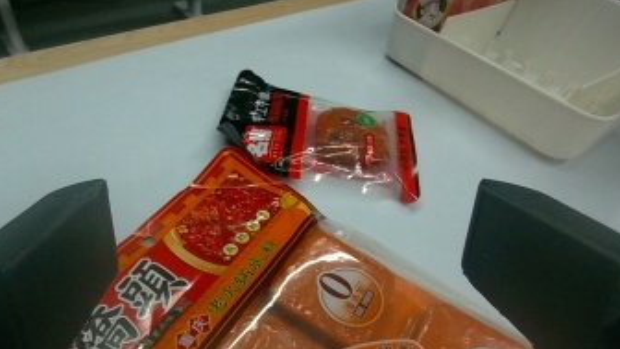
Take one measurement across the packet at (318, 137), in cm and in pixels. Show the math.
Actual size ≈ 15.6 cm
Opposite edges: (224, 112), (416, 164)
Apparent size = √((416 - 224)² + (164 - 112)²) = 199 px
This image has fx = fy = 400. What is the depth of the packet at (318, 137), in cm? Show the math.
Depth = focal length × actual size / apparent size = 400 × 15.6 / 199 = 31.4 cm
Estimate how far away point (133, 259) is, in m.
0.23
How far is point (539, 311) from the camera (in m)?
0.07
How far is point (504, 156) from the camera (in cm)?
34.9
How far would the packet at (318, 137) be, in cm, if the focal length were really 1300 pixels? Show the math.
Depth = focal length × actual size / apparent size = 1300 × 15.6 / 199 = 101.9 cm
